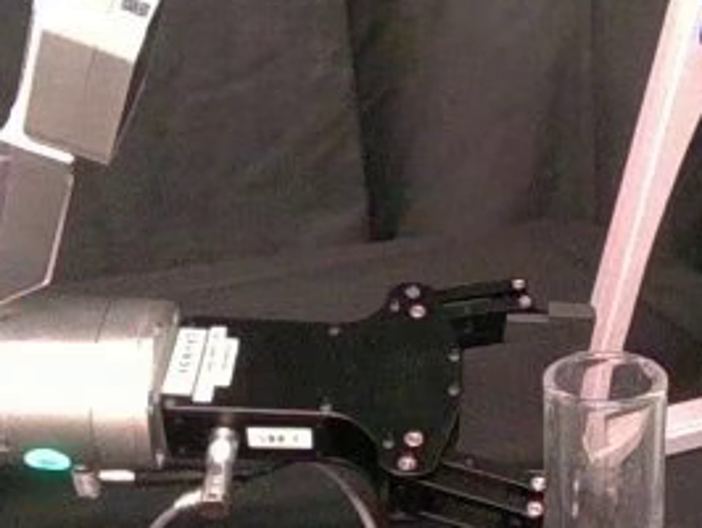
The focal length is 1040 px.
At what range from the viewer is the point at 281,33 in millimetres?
737

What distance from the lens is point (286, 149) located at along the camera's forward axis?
2.526 feet

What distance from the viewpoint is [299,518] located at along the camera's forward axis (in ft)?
1.549

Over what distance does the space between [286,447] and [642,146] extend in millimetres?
213

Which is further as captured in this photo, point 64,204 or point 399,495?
point 399,495

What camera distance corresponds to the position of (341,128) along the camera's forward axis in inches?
30.28

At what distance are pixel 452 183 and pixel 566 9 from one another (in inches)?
6.22

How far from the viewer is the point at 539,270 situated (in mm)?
738

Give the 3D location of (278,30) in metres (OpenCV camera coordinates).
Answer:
(-0.047, -0.160, 0.736)

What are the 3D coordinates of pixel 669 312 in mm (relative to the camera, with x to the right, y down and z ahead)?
(206, 31, 651)

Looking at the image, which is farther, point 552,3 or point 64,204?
point 552,3

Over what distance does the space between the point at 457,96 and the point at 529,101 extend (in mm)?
56

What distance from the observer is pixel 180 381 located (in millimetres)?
347

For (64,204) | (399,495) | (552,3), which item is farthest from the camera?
(552,3)

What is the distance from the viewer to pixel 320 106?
2.495 feet

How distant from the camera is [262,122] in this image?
29.90 inches

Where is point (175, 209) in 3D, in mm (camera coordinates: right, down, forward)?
(-122, -38, 778)

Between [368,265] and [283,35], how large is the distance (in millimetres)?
170

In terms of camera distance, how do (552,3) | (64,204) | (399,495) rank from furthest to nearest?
(552,3)
(399,495)
(64,204)

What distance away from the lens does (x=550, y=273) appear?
2.401ft

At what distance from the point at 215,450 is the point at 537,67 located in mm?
524

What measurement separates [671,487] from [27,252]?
0.312 metres
